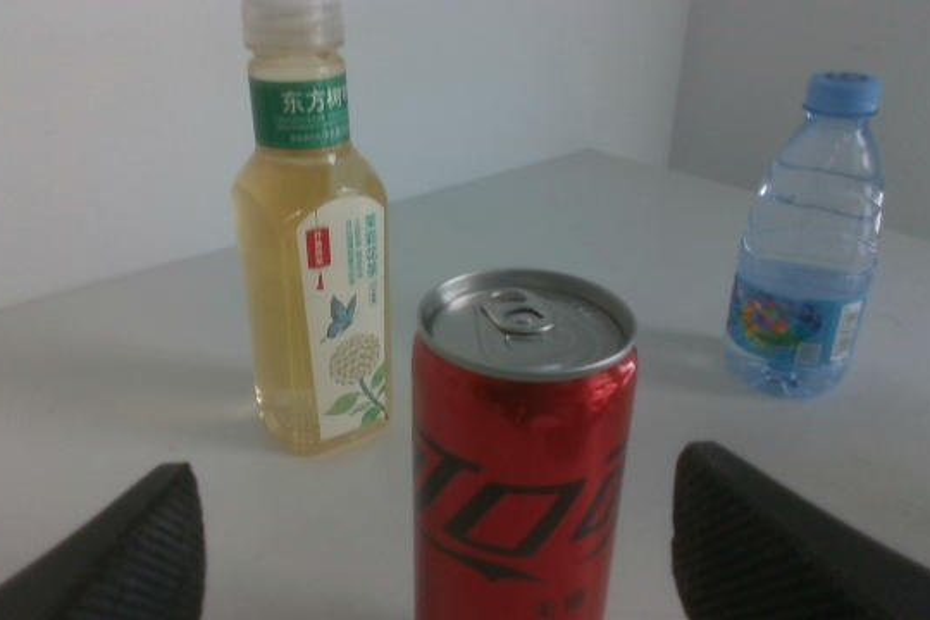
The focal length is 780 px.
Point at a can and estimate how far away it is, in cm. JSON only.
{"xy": [522, 452], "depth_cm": 17.2}
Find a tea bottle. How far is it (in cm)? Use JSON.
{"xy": [310, 259], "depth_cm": 33.0}
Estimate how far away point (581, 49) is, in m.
0.758
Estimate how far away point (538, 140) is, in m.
0.771
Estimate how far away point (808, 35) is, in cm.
78.9
